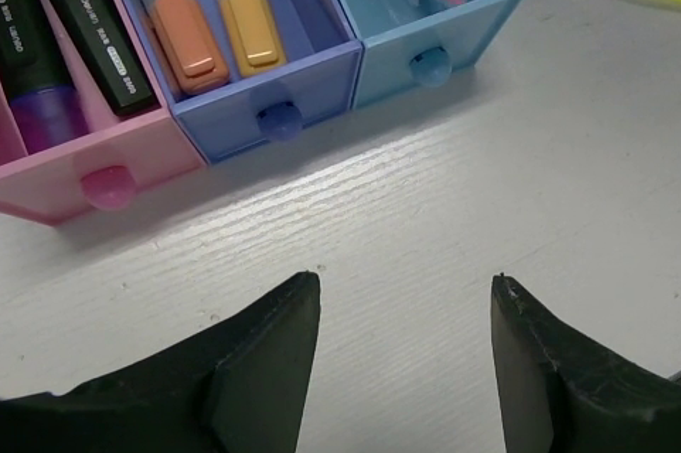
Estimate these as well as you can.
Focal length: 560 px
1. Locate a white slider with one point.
I don't see a white slider.
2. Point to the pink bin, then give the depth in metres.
<67, 184>, 0.211m
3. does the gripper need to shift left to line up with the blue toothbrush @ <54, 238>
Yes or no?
I can't spot any blue toothbrush.
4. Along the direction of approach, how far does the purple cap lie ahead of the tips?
0.103m
